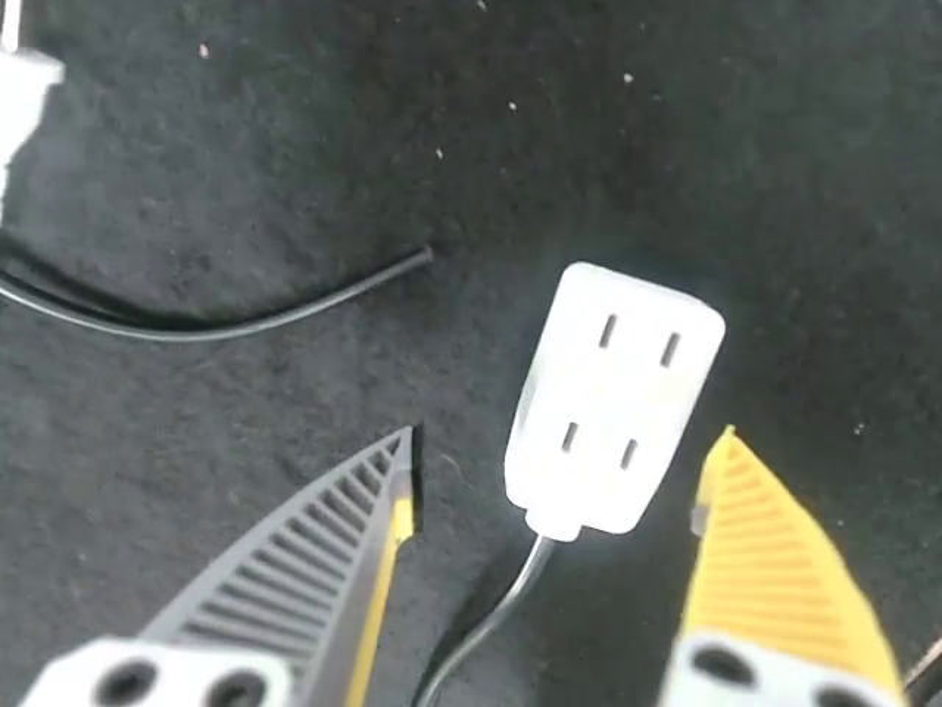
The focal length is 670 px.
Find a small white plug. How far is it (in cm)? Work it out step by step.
Location: (629, 345)
Edge pixels: (525, 382), (679, 438)
Size in the image = √((679 - 525)² + (438 - 382)²) = 164 px
Actual size ≈ 3.2 cm
Depth = focal length × actual size / size in the image = 670 × 3.2 / 164 = 13.1 cm
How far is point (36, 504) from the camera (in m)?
0.167
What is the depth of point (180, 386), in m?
0.155
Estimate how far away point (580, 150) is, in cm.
13.4
